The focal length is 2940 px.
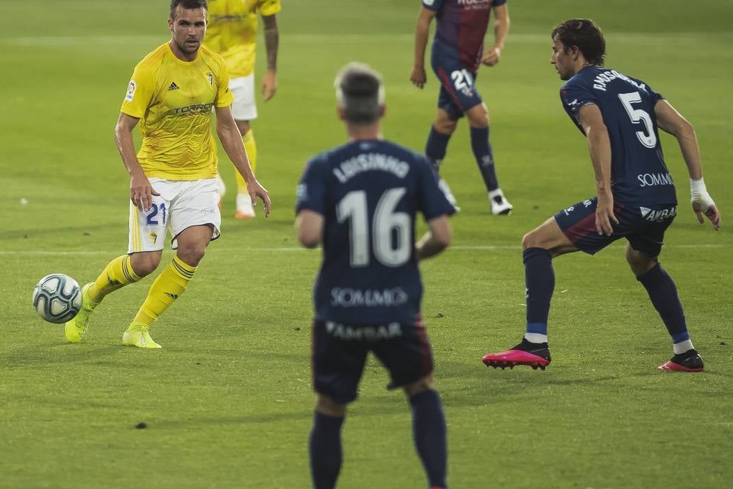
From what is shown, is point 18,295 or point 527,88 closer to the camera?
point 18,295

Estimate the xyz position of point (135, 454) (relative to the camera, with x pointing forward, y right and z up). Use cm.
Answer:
(1272, -100, -91)

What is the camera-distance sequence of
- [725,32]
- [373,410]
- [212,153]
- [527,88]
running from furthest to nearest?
[725,32] > [527,88] > [212,153] > [373,410]

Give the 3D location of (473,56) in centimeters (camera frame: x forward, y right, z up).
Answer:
(2655, 96, 170)

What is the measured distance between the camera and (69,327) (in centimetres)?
1711

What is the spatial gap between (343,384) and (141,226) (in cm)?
604

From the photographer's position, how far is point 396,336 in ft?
34.5

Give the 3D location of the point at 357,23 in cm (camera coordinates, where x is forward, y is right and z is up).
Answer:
(6005, -19, 452)

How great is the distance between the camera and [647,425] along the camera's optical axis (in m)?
13.6

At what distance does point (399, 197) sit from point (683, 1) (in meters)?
56.9

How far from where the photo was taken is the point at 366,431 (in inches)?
532

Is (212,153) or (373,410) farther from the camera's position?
(212,153)

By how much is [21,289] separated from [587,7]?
44862 mm

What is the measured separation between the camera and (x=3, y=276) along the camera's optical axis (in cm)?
2091

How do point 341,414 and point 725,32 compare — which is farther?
point 725,32

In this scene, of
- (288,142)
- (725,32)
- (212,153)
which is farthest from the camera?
(725,32)

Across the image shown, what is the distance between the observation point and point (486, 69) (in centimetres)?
4891

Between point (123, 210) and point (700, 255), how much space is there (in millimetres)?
6567

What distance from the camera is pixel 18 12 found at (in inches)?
2435

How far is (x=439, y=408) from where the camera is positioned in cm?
1071

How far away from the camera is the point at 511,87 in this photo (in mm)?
44538

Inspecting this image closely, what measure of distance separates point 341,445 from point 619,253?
11.3m

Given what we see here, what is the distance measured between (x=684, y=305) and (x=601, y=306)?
560 mm
